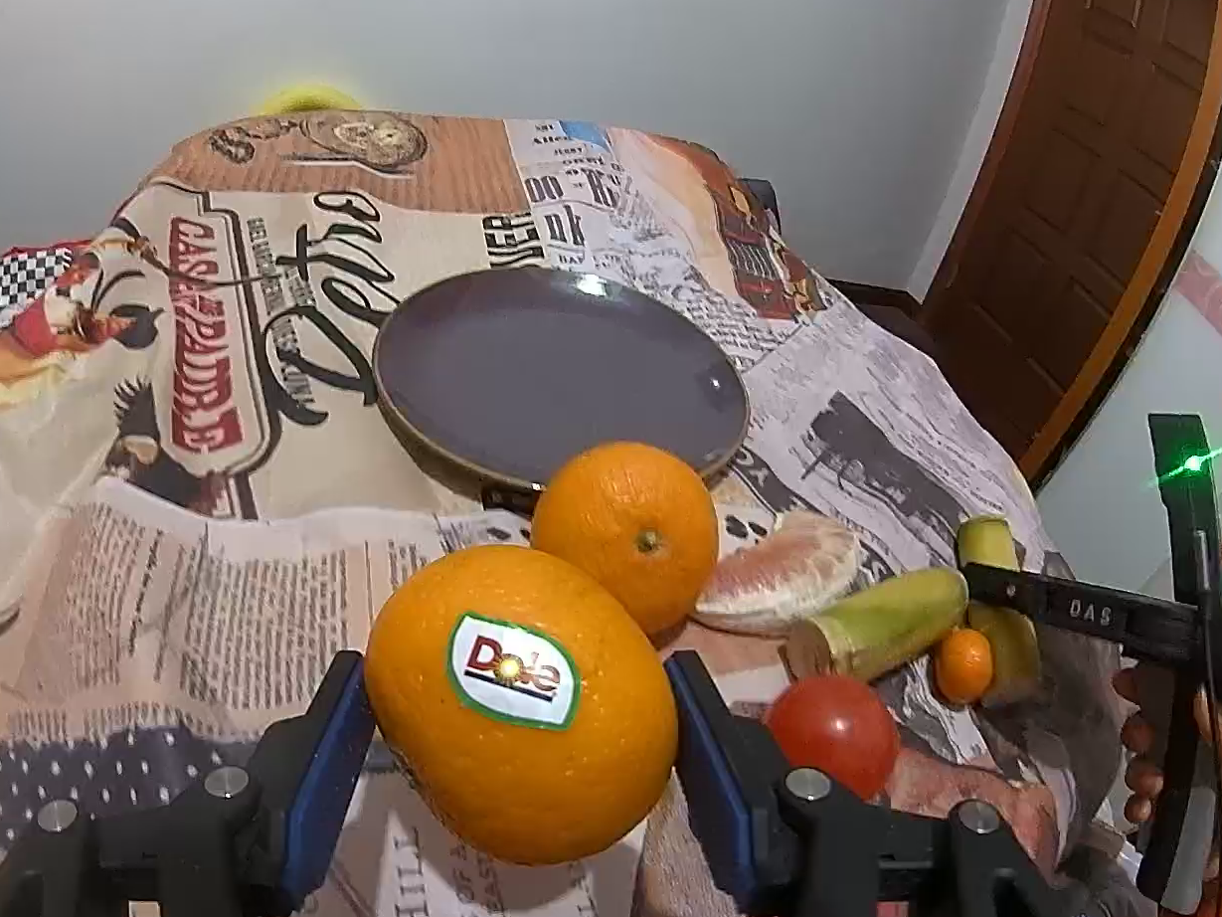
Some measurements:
Which side edge of the frame is the newspaper-print cloth at 122,583 closest to: left or right?
Answer: left
If someone blew on the newspaper-print cloth at 122,583 from the side facing away from the middle of the photo, which way would it drift in the image, left or right?
Answer: right
